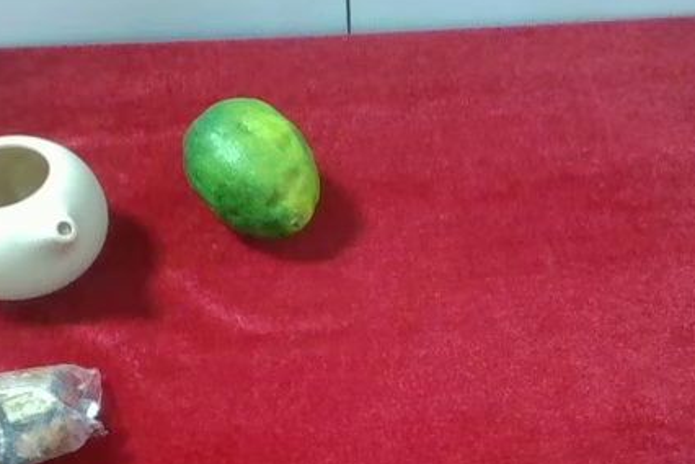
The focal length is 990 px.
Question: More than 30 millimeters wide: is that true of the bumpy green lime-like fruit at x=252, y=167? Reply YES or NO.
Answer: YES

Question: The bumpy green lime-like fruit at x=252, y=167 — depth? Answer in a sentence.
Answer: Along the camera's viewing axis, the bumpy green lime-like fruit at x=252, y=167 is 497 millimeters out.

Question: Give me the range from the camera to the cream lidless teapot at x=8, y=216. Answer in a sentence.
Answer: Looking through the camera, the cream lidless teapot at x=8, y=216 is about 470 millimeters away.

